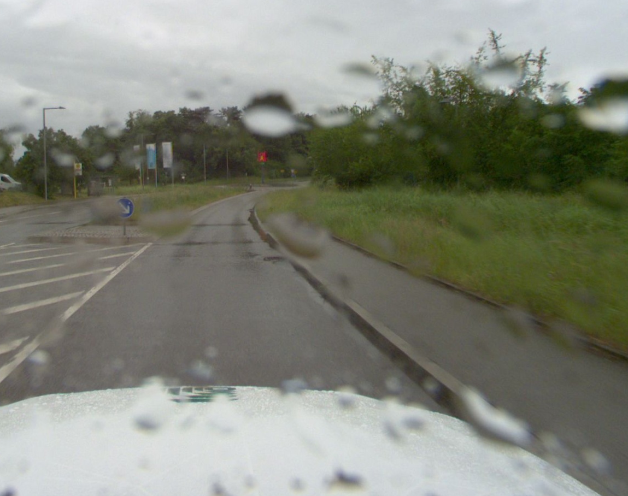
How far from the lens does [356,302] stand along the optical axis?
6.74 m

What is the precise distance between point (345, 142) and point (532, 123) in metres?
14.0

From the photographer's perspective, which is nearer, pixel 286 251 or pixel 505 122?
pixel 286 251

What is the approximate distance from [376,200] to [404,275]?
1178 cm

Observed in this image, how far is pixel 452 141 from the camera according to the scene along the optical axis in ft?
86.7

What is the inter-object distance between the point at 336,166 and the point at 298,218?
75.3ft

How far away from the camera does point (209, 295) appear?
7347 millimetres

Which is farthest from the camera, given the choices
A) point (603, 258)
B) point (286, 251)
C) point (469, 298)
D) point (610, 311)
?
point (286, 251)

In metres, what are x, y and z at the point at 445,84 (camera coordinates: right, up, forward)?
(6.36, 8.29, 28.67)

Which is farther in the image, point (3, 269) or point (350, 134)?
point (350, 134)

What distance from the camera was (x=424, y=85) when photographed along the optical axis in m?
29.4

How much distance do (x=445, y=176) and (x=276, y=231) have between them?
13.0 metres

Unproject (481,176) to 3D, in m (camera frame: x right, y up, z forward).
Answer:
(6.85, 3.17, 25.12)

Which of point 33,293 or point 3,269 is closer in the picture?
point 33,293

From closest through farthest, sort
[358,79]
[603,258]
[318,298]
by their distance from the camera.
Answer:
[603,258]
[318,298]
[358,79]

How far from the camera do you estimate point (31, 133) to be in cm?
4395

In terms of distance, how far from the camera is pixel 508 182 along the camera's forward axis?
25.4 metres

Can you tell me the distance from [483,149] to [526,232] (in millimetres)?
16216

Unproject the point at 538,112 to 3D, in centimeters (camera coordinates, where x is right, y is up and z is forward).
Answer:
(925, 592, 2532)

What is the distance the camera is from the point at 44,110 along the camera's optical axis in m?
40.9

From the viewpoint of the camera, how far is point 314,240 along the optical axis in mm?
13705

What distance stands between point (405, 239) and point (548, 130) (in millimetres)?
18201

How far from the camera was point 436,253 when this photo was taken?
368 inches
